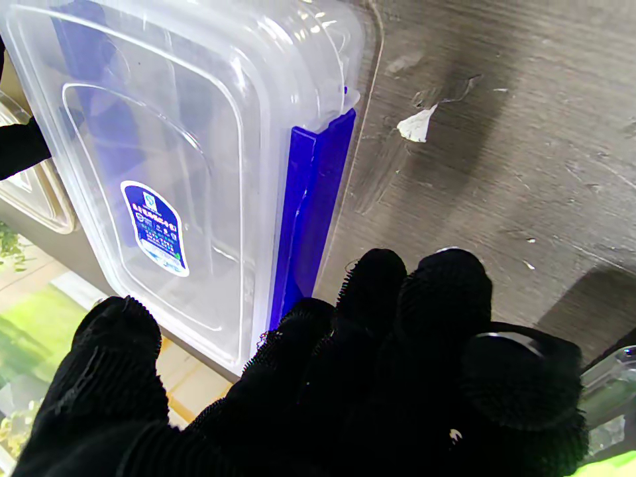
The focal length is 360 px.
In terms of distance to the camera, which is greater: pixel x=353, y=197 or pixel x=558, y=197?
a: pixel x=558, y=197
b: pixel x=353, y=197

b

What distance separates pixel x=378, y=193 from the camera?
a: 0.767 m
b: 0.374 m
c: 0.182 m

c

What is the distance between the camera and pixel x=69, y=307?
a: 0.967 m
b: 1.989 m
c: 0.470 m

c

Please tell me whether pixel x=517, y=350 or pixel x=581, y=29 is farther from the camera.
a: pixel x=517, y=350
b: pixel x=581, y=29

b

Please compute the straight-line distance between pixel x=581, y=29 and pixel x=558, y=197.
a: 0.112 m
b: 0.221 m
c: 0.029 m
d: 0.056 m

d

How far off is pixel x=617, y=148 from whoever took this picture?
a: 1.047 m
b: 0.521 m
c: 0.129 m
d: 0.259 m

c

